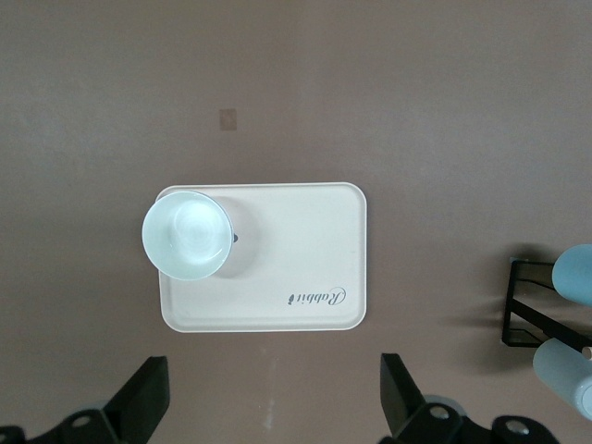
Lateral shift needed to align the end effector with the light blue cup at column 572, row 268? 33.4cm right
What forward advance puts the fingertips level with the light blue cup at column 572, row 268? 25.7cm
